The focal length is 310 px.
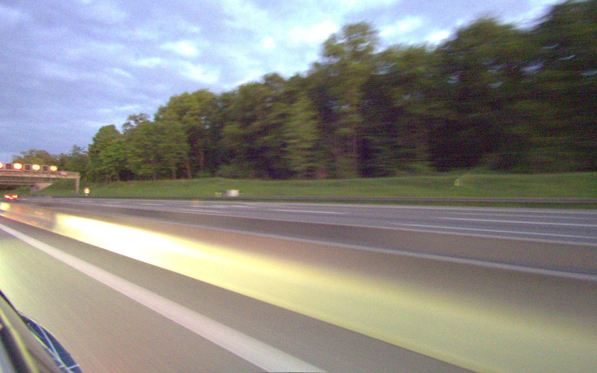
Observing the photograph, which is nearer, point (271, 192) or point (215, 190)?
point (271, 192)

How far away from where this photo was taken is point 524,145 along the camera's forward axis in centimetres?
3259

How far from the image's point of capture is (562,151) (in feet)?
98.0

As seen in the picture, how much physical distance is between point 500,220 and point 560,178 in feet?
55.1

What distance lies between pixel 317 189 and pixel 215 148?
38.9 metres

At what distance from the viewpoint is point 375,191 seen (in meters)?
33.8

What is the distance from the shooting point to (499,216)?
53.3 feet

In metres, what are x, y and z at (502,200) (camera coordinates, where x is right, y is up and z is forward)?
(15.59, -1.06, 23.21)

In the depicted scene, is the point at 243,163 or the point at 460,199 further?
the point at 243,163

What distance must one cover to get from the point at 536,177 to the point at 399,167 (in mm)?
20990

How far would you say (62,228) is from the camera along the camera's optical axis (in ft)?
35.7

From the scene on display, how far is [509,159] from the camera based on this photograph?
1400 inches

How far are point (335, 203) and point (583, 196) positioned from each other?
63.8 feet

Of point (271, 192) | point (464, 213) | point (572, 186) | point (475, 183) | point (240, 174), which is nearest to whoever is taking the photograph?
point (464, 213)

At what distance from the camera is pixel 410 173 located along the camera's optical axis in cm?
4066

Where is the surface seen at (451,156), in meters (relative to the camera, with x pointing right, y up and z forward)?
(25.59, 4.65, 50.39)

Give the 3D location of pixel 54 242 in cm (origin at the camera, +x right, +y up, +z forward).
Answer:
(-709, -164, 920)

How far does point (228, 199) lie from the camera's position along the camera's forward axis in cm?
4462

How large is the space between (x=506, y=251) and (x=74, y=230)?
1163 cm

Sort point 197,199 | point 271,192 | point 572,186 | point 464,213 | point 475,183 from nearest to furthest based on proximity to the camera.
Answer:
point 464,213
point 572,186
point 475,183
point 271,192
point 197,199

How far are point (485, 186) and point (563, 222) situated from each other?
53.5 feet

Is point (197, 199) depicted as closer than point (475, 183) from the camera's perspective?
No

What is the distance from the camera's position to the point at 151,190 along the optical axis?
67.3 m
